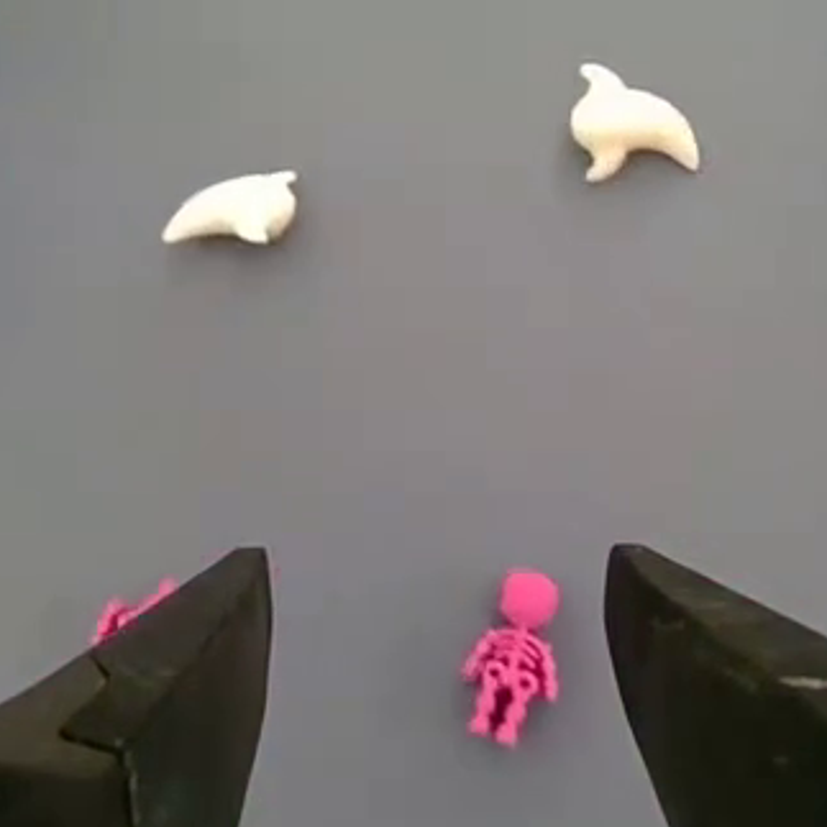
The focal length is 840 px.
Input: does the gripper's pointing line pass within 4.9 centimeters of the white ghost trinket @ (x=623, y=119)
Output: nope
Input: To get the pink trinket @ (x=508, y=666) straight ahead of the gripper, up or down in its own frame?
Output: down
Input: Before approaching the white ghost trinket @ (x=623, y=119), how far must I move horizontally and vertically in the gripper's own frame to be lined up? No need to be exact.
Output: 5 centimeters right and 6 centimeters up
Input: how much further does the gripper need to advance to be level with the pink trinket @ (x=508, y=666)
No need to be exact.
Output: 5 centimeters
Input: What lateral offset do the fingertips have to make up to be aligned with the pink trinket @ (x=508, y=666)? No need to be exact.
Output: 2 centimeters right
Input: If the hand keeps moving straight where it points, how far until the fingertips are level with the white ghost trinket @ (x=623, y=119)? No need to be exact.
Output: 12 centimeters
